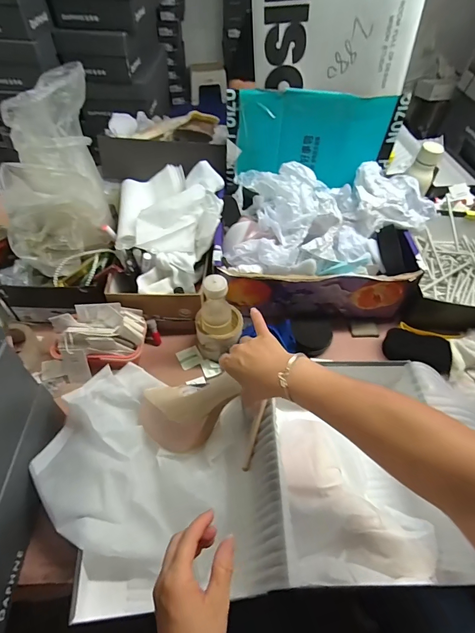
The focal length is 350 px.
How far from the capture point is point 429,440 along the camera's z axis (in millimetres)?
299

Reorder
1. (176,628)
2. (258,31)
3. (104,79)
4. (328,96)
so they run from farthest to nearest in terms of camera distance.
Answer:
(104,79), (328,96), (258,31), (176,628)

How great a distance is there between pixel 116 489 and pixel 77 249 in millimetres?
429

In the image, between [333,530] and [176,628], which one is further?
[333,530]

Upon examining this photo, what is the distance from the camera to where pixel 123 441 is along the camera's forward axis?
53.3 cm

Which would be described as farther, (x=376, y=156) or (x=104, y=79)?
(x=104, y=79)

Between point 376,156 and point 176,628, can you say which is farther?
point 376,156

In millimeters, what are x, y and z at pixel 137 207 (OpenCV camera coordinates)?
(-209, -229, 736)

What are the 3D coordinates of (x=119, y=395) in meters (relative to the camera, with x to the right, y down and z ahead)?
(-0.200, 0.134, 0.593)

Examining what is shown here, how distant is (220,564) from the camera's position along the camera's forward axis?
0.344m

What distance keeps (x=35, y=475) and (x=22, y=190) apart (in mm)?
499

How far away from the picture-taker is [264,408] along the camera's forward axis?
52.2 centimetres

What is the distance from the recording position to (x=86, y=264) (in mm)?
727

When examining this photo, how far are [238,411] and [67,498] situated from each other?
0.271 m

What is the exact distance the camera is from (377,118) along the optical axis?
0.704 m

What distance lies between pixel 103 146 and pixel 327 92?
499mm

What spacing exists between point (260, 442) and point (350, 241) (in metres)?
0.430

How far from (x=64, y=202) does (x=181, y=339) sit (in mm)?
336

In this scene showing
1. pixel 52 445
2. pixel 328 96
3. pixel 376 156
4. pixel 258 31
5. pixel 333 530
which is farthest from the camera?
pixel 376 156

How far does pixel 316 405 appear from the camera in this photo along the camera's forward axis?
37.3 cm

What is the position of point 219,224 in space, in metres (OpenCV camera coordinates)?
(-0.038, -0.188, 0.716)

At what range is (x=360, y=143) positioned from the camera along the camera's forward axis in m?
0.741

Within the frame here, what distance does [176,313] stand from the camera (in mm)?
700
